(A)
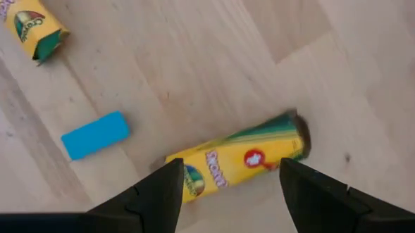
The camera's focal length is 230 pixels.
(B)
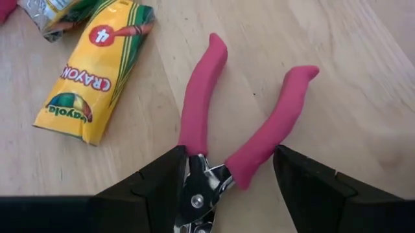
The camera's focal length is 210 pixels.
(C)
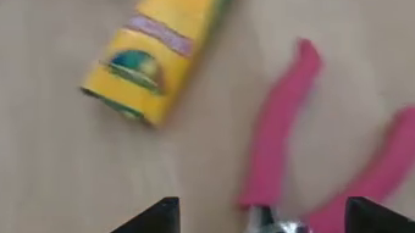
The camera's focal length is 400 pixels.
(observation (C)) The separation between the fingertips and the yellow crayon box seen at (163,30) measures 95 millimeters.
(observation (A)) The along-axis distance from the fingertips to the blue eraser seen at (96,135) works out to 66 millimeters.
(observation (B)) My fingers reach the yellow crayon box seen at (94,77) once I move 71 millimeters left, 37 millimeters up and 14 millimeters forward.
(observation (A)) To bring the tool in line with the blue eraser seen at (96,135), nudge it left.
